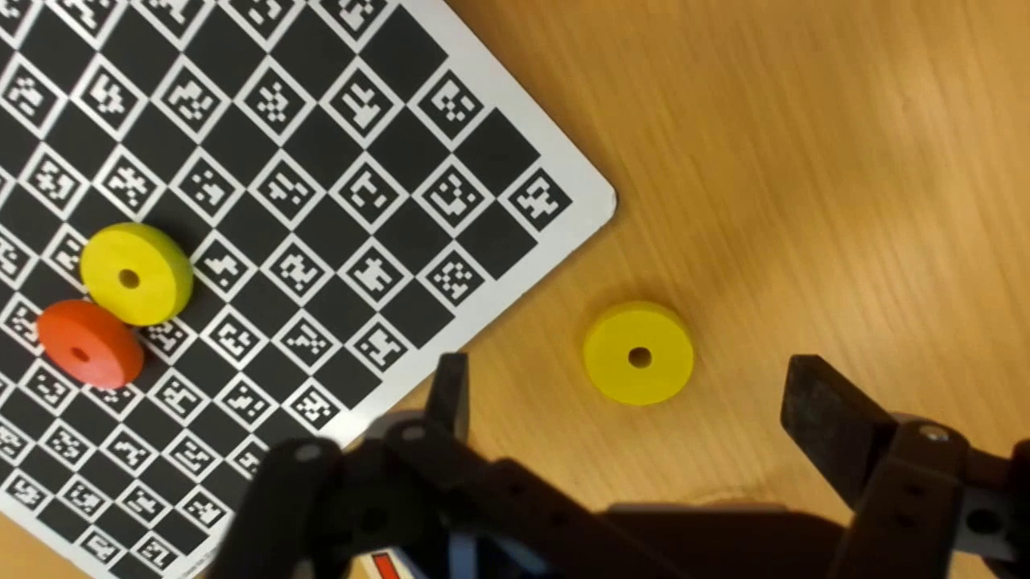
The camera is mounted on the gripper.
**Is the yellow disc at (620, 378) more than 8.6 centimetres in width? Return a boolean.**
False

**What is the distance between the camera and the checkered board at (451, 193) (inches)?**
7.5 inches from the camera.

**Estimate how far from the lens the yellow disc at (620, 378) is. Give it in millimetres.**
The depth is 200 millimetres.

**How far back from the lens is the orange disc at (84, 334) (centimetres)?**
The depth is 20.4 centimetres.

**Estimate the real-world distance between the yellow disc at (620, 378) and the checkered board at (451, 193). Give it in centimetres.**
Roughly 8.3 centimetres in a straight line.

